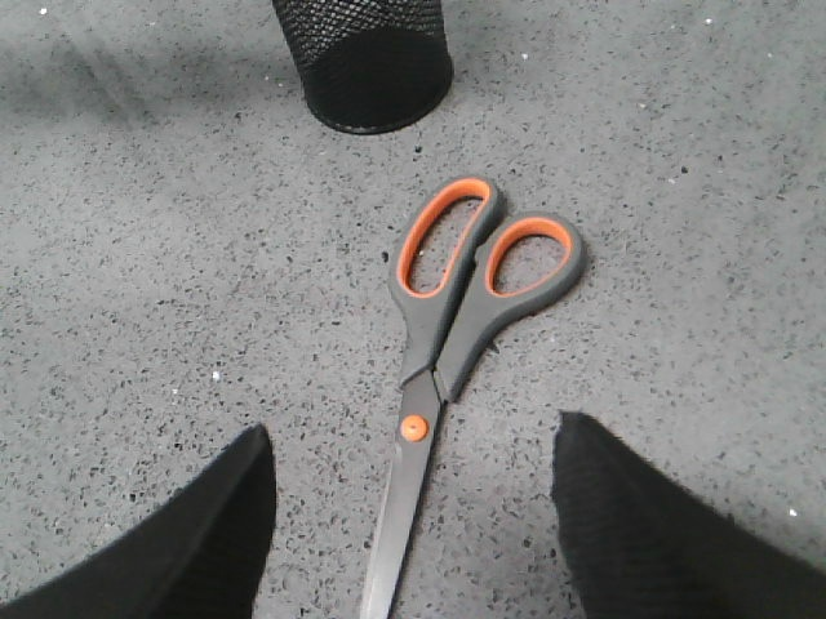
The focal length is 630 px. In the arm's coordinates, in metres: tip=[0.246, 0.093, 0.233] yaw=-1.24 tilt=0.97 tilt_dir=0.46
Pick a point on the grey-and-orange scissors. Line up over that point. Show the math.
Grey-and-orange scissors: pixel (453, 334)
Going straight down, the gripper lands at: (487, 583)
Gap right in the image: about -0.005 m
Gap up in the image: about 0.088 m
Image right, in the arm's axes = (cos(yaw), sin(yaw)) = (cos(-1.24), sin(-1.24)) = (0.325, -0.946)
Image up, in the arm's axes = (-sin(yaw), cos(yaw)) = (0.946, 0.325)
Move = gap right * image right + gap up * image up = -0.005 * (0.325, -0.946) + 0.088 * (0.946, 0.325) = (0.082, 0.033) m
Target = tip + move = (0.246, 0.093) + (0.082, 0.033) = (0.328, 0.126) m
Distance to move = sqrt(0.082^2 + 0.033^2) = 0.088 m
Lined up before the move (within 0.02 m)? 0.088 >= 0.02, so no
